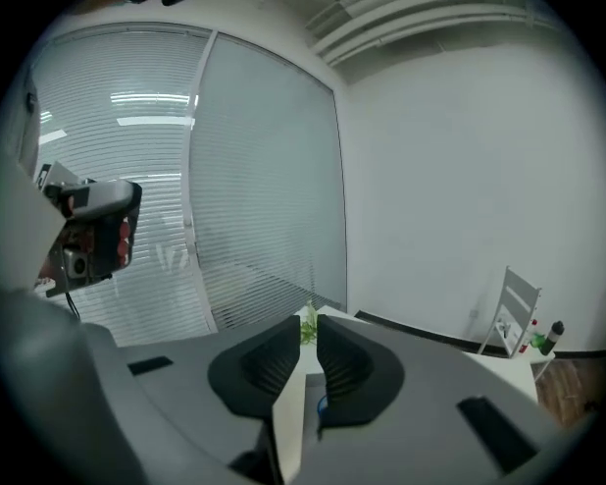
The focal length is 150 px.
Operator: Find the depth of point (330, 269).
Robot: 115.2 centimeters.
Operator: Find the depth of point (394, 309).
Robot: 110.9 centimeters.
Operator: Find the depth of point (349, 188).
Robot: 120.6 centimeters.
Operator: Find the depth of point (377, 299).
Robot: 120.5 centimeters.
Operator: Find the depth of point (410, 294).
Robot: 100.7 centimeters.
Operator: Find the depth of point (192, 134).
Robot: 44.6 centimeters.
